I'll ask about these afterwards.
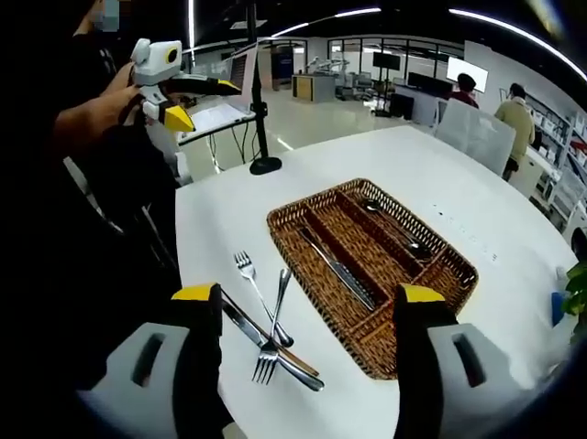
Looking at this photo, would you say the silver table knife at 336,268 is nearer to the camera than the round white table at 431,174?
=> yes
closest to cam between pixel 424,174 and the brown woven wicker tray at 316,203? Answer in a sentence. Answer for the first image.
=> The brown woven wicker tray at 316,203 is closer to the camera.
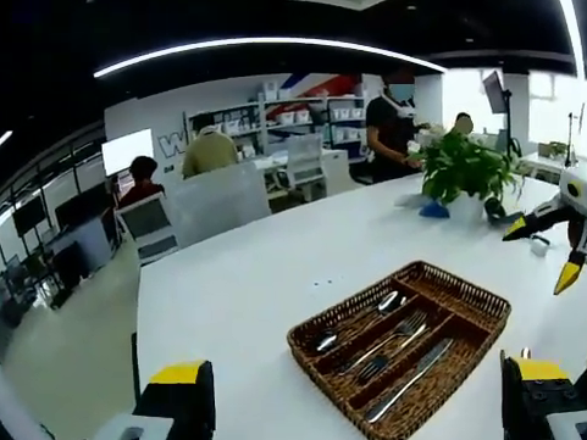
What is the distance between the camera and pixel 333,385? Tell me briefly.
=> 0.331 m or so.
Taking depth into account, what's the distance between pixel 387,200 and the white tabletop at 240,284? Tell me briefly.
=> Just about 0.772 m.
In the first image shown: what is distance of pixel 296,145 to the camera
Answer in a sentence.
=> It's 2.579 m away.
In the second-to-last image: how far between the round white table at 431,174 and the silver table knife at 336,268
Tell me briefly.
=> Roughly 0.489 m in a straight line.
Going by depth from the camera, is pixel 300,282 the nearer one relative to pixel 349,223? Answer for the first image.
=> yes
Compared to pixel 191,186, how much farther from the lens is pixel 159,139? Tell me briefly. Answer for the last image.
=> Around 3.365 m deeper.
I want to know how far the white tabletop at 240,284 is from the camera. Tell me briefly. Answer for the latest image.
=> Maybe 0.665 m.
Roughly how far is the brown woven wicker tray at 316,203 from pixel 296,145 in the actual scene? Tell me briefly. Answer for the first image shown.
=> Approximately 2.311 m.
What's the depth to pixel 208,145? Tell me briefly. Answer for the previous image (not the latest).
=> Maybe 2.888 m.
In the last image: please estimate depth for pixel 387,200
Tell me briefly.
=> Approximately 1.118 m.
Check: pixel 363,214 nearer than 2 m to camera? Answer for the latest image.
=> yes
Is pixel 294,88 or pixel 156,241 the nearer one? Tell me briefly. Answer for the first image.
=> pixel 156,241
